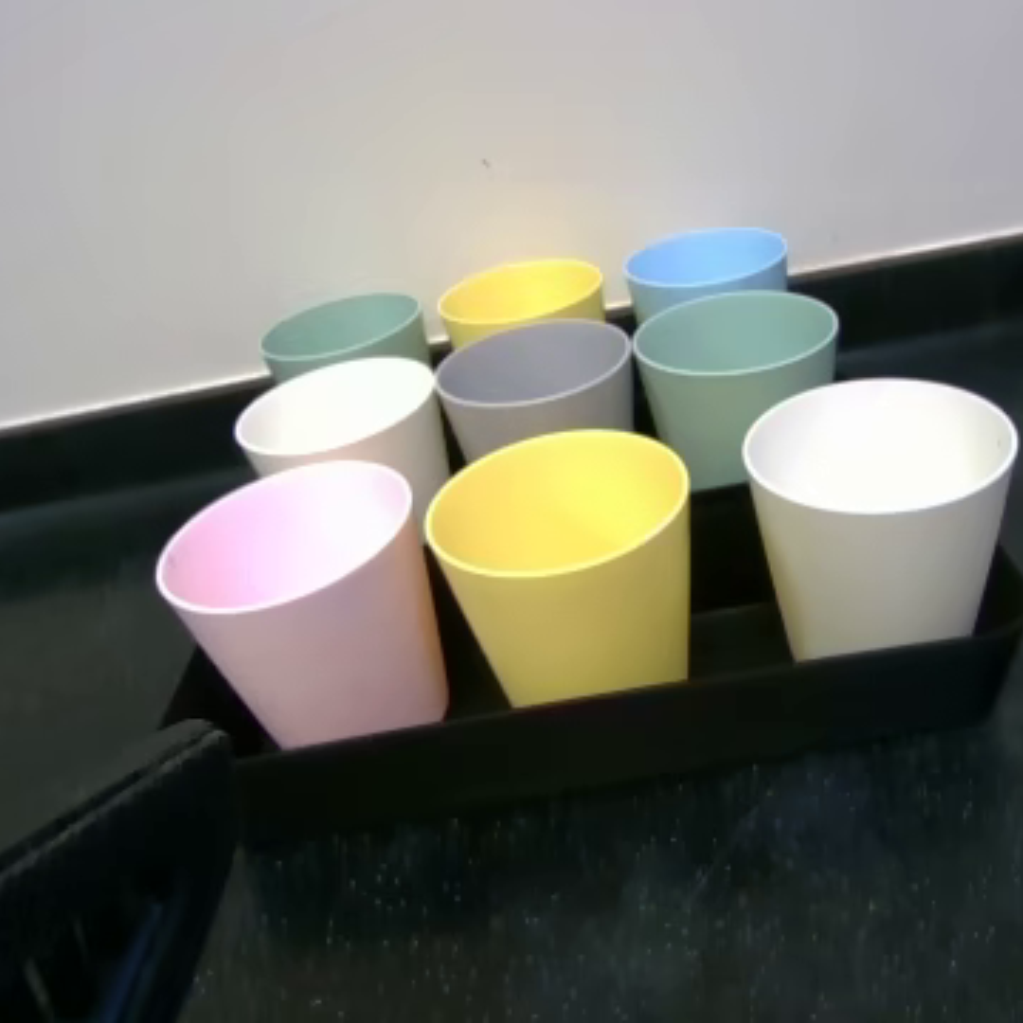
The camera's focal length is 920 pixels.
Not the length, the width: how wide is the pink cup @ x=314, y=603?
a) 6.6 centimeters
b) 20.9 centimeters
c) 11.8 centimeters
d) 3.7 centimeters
a
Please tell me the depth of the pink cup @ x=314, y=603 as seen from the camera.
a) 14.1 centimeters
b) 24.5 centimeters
b
